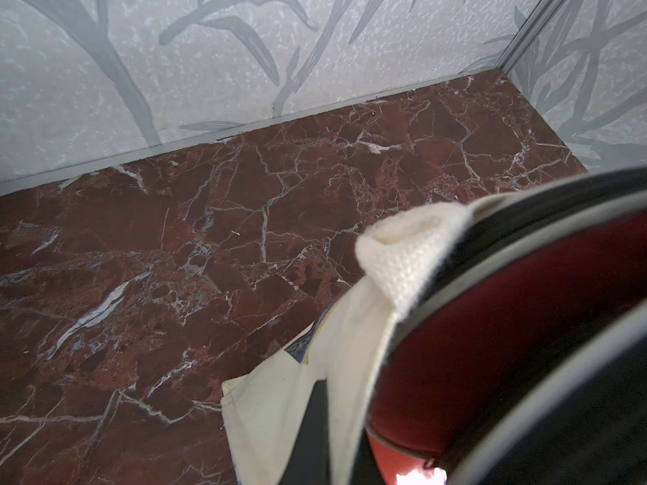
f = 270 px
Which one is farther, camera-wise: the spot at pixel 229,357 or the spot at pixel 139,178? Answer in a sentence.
The spot at pixel 139,178 is deeper.
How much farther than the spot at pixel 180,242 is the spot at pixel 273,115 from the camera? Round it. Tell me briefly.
Close to 5 in.
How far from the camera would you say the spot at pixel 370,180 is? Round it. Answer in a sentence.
It's 18 in away.
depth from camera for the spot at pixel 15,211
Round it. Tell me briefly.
14 in or so.
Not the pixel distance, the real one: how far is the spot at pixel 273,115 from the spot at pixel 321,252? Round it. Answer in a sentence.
It's about 10 in.
